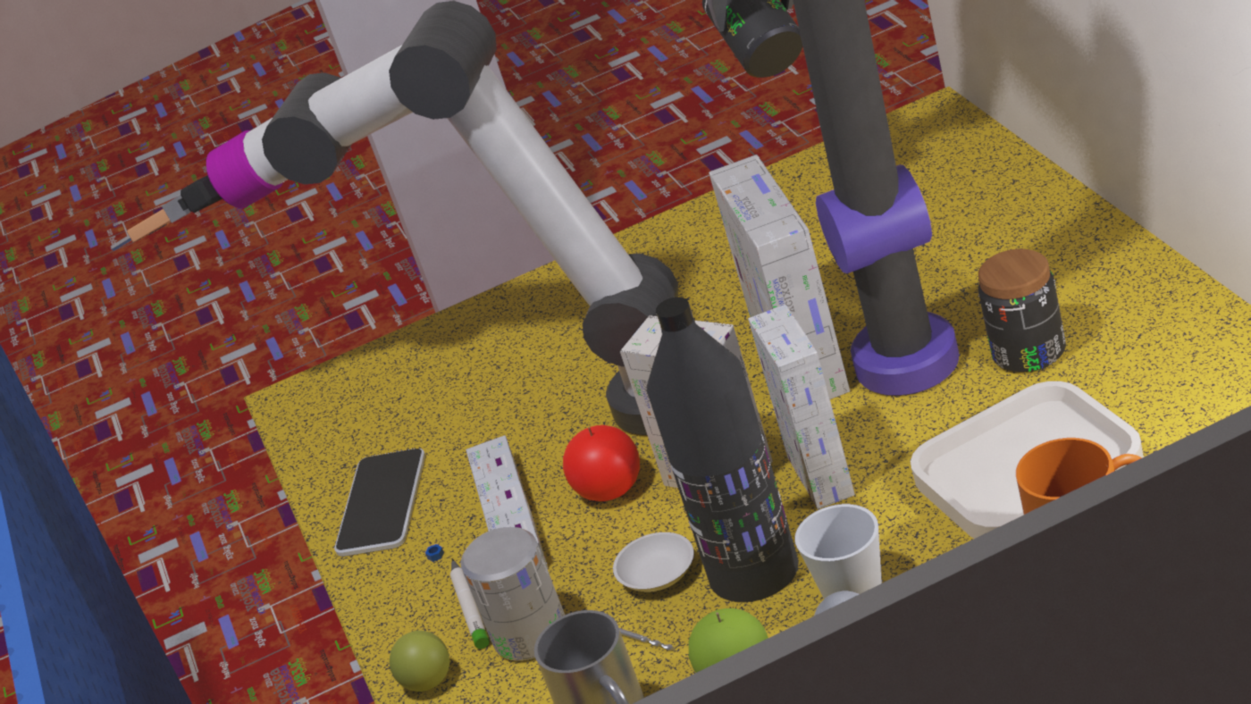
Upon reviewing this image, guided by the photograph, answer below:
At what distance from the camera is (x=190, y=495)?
3505 millimetres

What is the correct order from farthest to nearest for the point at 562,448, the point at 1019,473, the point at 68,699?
the point at 562,448 > the point at 1019,473 > the point at 68,699

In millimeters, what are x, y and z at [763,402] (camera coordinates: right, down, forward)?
(145, 53, 2201)

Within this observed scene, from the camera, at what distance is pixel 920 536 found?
1964 millimetres

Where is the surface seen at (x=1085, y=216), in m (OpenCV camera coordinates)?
(0.511, -0.151, 2.323)

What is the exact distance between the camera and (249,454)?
11.677 ft

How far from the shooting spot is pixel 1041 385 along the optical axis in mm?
2065

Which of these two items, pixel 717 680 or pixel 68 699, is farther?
pixel 68 699

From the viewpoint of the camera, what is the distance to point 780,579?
1949 millimetres

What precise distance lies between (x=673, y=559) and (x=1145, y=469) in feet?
2.613

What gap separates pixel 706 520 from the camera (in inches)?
74.98

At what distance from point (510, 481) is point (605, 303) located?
0.209 metres

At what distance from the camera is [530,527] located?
207.6 centimetres

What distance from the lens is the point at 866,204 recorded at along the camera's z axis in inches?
80.07

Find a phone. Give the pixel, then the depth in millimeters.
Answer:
[381, 502], 2224 millimeters

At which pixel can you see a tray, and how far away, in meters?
[994,448], 2.035 meters

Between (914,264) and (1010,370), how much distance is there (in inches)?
5.83

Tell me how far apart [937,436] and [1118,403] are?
0.180 metres

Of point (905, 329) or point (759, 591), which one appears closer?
point (759, 591)
